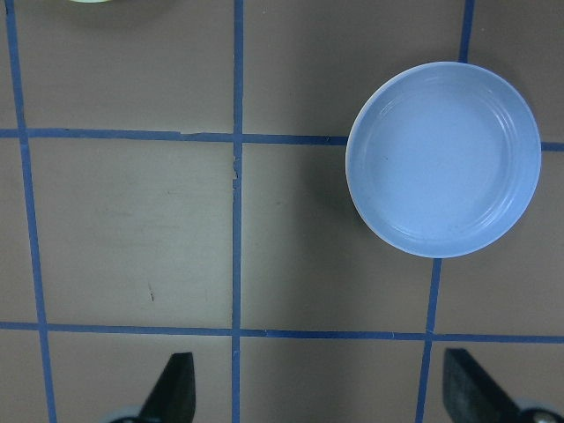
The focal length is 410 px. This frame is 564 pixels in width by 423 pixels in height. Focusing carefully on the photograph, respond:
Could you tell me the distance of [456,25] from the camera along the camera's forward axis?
432 millimetres

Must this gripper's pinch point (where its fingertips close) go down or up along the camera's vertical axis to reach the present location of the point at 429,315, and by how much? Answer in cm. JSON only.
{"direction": "down", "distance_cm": 6.9}

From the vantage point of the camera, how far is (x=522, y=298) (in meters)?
0.501

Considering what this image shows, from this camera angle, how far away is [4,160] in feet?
1.518

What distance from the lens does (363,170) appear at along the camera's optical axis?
45.2 centimetres

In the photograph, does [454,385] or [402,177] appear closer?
[454,385]

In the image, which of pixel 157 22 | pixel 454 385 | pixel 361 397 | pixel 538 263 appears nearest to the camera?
pixel 454 385

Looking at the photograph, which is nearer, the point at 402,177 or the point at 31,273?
the point at 402,177

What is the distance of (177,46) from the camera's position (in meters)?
0.434

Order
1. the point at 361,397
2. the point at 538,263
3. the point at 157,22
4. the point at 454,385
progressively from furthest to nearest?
the point at 361,397 > the point at 538,263 > the point at 157,22 > the point at 454,385

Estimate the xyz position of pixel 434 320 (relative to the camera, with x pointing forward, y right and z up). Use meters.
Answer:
(0.507, 0.186, -0.133)

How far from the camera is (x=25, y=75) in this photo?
0.442 m

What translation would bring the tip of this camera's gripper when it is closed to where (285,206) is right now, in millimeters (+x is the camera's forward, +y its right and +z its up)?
(314, -12, 65)

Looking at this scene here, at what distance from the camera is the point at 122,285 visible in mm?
496

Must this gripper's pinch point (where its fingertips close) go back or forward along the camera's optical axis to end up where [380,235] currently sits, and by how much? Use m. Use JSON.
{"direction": "forward", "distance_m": 0.288}

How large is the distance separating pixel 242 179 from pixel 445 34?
0.268 meters

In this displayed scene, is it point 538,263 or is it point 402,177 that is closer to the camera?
point 402,177

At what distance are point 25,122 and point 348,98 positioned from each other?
0.358 m

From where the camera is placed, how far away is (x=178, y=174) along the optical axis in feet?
1.522

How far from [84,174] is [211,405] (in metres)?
0.330

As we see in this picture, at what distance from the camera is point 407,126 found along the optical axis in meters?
0.447

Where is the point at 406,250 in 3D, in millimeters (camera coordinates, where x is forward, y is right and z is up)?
(447, 134, -41)

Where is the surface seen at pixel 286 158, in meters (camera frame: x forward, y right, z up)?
(0.461, 0.003, 0.062)

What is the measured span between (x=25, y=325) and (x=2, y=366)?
0.069 metres

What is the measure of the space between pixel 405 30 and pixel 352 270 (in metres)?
0.274

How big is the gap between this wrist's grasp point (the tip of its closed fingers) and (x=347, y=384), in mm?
406

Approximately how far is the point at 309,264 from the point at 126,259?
21.9cm
